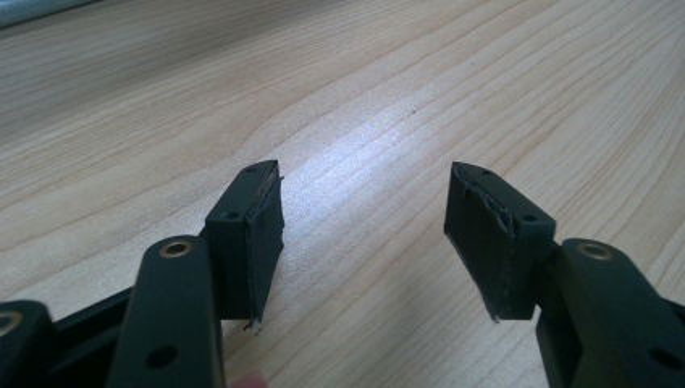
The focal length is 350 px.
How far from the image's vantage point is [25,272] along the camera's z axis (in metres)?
0.098

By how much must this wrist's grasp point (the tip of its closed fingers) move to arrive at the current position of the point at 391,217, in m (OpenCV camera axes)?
(0.013, 0.013, 0.021)

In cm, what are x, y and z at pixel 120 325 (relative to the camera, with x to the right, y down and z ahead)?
(-4.2, 2.5, 6.5)

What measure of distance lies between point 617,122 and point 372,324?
0.163 meters

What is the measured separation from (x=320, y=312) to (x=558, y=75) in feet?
0.553

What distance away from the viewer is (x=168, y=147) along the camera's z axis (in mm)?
121

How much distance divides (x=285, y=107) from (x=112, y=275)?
8.2cm

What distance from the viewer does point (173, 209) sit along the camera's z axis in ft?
0.373

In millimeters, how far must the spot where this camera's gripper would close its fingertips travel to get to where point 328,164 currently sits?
27

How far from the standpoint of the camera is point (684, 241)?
15.2cm

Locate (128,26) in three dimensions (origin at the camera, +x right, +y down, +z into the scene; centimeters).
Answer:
(-8.5, -6.6, 13.7)

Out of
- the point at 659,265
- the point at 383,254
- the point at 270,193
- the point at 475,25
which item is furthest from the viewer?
the point at 475,25

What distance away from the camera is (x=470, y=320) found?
0.119m

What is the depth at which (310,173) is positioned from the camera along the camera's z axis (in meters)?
0.129

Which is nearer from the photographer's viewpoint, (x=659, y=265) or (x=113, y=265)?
(x=113, y=265)

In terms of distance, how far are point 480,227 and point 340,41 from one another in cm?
11.1

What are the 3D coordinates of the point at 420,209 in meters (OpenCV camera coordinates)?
(0.029, 0.006, 0.132)

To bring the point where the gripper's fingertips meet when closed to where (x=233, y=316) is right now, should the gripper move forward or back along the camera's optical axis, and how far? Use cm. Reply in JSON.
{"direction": "back", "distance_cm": 3.1}

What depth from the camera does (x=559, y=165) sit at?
6.10 inches

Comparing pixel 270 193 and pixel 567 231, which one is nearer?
pixel 270 193

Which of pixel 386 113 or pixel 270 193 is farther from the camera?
pixel 386 113

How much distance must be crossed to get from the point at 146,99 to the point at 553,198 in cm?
16.5

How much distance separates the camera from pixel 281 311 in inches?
4.26

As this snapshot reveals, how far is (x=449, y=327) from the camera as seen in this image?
117 mm

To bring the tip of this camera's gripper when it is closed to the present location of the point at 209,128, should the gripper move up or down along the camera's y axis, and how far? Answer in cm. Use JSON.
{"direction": "up", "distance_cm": 1.9}

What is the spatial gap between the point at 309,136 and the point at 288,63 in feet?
0.118

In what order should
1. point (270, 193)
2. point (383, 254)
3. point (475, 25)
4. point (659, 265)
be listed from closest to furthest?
point (270, 193) < point (383, 254) < point (659, 265) < point (475, 25)
